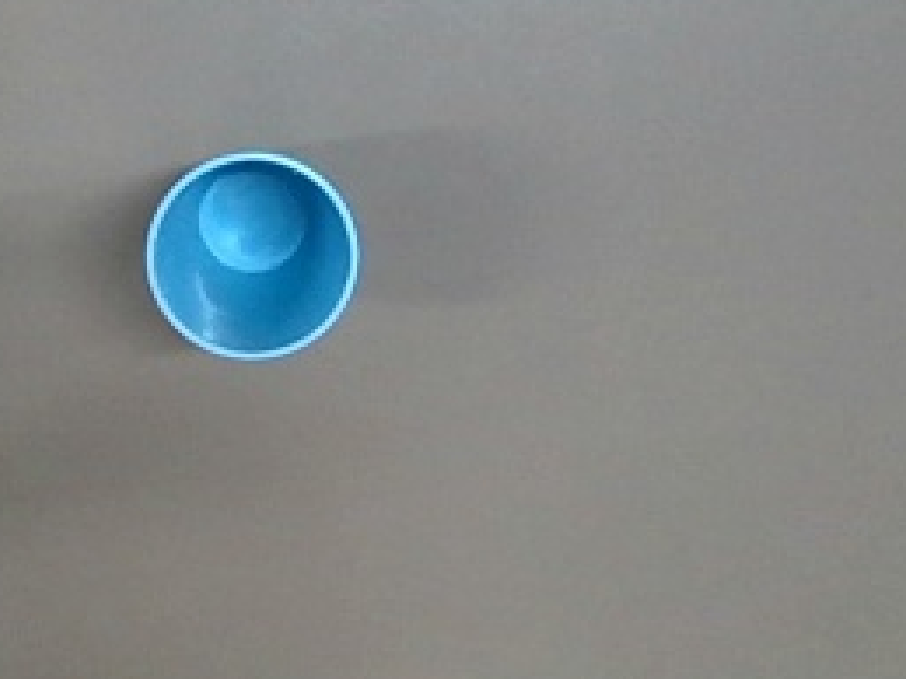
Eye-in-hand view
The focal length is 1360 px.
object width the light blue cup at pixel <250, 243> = 3.5 inches
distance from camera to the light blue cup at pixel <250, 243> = 23.8 inches
